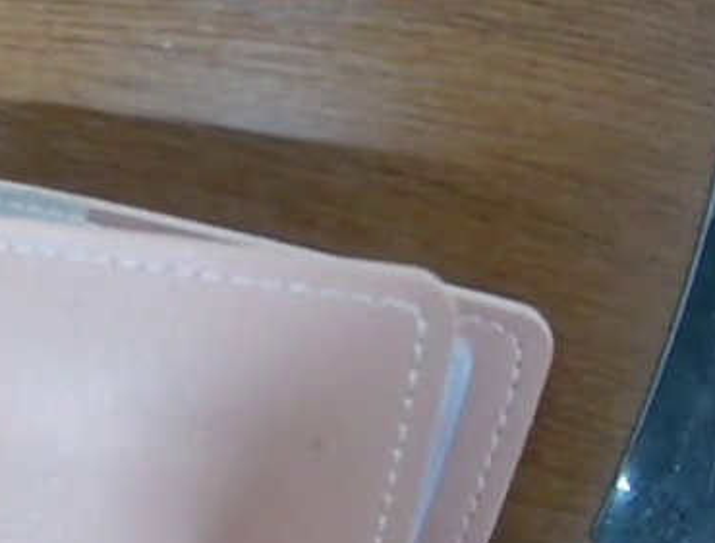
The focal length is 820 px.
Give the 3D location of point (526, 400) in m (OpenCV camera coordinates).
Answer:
(0.019, 0.014, 0.088)

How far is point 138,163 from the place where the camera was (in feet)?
0.303

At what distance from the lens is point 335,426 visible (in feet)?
0.268

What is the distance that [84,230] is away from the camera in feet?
0.260

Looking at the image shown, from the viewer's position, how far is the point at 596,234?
0.288 feet

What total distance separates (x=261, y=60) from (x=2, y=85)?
0.033 meters

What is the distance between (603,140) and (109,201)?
5.8cm

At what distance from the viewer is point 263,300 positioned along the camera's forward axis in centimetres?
7.8

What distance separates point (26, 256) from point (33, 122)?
0.022 metres

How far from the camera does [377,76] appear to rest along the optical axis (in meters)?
0.086

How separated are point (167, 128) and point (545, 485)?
0.207 feet

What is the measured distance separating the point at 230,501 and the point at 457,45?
54 millimetres

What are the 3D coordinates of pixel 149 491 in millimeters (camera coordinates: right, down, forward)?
(-22, 24, 85)

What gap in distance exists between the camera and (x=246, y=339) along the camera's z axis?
0.261 feet

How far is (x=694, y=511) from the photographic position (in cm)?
9.5

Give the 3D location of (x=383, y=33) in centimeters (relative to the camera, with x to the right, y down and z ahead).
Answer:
(0.3, -2.5, 8.5)

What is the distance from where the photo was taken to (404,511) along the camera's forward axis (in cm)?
8.4

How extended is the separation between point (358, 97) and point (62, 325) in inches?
1.57
